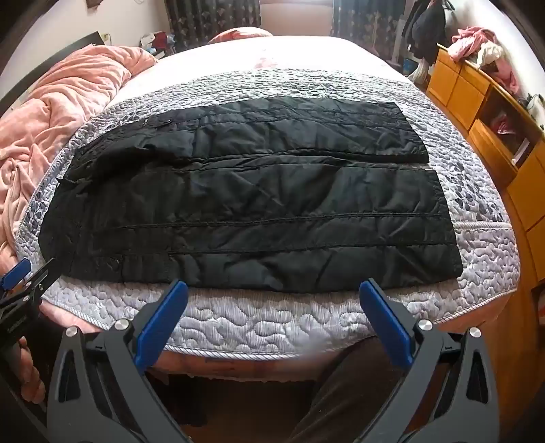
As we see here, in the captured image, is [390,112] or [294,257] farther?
[390,112]

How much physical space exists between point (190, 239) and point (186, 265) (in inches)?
1.53

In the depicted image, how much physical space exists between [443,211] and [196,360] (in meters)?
0.451

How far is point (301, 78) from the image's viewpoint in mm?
534

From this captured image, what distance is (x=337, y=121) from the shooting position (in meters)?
0.392

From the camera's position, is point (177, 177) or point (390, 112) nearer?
point (177, 177)

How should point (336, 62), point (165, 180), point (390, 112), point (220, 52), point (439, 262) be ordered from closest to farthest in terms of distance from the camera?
point (439, 262) < point (165, 180) < point (390, 112) < point (336, 62) < point (220, 52)

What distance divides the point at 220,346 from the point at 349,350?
0.531 feet

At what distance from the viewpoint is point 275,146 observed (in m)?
0.355

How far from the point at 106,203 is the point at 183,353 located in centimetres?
29.0

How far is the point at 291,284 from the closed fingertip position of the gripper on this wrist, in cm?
12.7

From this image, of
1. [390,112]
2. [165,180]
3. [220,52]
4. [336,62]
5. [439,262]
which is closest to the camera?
[439,262]

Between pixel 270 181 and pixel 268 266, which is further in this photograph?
pixel 270 181

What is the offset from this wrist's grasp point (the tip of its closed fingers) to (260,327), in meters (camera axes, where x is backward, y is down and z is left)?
(-0.106, 0.092, 0.016)

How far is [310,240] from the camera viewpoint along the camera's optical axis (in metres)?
0.268

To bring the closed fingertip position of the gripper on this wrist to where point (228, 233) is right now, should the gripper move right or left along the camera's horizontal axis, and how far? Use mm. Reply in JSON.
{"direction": "left", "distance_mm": 61}

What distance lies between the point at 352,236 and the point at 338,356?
0.161 meters

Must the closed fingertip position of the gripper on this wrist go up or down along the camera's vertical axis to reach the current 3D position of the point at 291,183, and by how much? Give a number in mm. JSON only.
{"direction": "up", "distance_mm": 96}

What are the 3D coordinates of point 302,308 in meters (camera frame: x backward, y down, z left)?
(-0.244, 0.105, -0.037)

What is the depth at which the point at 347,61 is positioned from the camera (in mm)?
667

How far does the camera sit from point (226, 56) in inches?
30.20

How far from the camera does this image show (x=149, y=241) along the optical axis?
0.918 ft

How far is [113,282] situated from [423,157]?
0.622 m

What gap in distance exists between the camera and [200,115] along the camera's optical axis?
42.8 centimetres

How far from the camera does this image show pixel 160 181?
0.327 meters

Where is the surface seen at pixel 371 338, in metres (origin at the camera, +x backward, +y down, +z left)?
(-0.211, 0.142, -0.122)

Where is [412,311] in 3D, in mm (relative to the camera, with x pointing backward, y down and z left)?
(-220, 120, -190)
